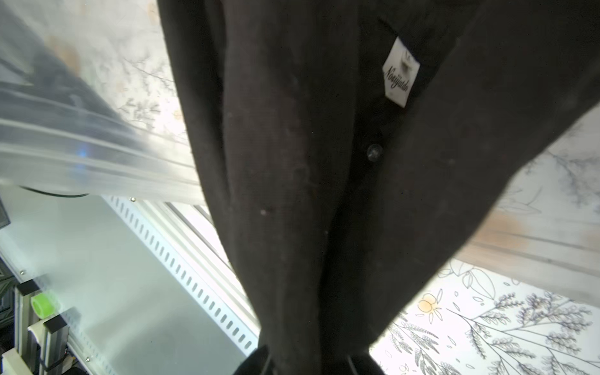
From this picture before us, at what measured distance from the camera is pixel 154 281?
12.78 inches

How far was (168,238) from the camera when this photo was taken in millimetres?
292

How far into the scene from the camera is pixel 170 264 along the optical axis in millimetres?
303

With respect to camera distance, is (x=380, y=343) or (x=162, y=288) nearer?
(x=380, y=343)

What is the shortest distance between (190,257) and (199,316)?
85 millimetres

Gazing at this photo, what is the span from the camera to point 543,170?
0.14 metres

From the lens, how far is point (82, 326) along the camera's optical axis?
45.4cm

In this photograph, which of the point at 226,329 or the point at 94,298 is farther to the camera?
the point at 94,298

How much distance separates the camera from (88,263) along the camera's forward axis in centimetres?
38.7

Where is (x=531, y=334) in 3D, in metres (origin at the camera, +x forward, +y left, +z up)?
(0.156, -0.172, -0.102)

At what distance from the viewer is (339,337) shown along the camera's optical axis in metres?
0.07

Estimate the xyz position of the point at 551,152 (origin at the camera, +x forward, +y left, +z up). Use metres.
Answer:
(0.132, -0.157, 0.021)

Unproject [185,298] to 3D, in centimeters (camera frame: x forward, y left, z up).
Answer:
(30.5, 16.1, -14.5)

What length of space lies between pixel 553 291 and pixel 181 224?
13.87 inches

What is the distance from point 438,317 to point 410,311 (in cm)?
2.1

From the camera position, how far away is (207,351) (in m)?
0.31

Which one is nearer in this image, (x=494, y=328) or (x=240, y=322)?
(x=494, y=328)

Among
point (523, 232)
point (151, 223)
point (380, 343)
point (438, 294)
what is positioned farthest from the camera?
point (151, 223)

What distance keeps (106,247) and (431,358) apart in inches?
18.34

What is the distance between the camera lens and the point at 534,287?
0.15 metres

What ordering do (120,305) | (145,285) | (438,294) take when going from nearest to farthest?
(438,294) < (145,285) < (120,305)

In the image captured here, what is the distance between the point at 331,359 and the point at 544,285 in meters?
0.18

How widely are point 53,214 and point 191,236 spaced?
335 mm
